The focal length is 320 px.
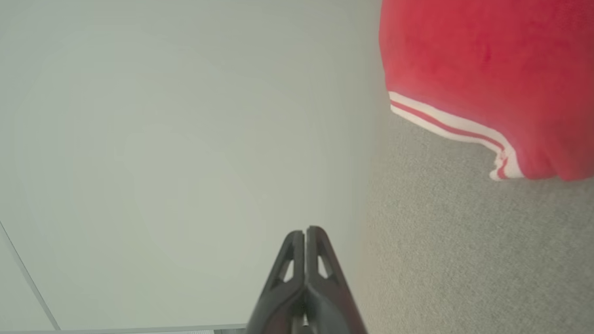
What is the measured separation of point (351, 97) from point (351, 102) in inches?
0.46

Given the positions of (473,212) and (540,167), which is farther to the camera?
(473,212)

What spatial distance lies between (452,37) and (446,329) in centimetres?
19.9

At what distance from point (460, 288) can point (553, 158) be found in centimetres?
12.1

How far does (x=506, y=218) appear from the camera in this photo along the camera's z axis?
0.558ft

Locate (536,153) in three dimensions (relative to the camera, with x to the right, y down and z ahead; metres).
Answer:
(0.099, -0.006, 0.131)

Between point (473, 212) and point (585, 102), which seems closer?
point (585, 102)

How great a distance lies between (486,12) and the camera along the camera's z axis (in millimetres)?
140

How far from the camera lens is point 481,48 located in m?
0.145

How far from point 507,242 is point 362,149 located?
63.6 centimetres

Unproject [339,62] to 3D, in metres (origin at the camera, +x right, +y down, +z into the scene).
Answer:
(0.094, -0.226, 0.738)

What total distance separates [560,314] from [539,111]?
94mm

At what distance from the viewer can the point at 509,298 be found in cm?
16.6

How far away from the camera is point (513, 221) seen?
16.5 centimetres

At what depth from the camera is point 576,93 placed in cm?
11.7

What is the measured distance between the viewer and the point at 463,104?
0.532 feet

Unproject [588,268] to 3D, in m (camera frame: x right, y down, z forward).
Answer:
(0.122, 0.042, 0.125)

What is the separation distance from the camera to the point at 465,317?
20.3 cm

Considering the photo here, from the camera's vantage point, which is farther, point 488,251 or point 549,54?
point 488,251

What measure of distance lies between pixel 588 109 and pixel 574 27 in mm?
30

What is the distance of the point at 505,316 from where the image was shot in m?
0.168
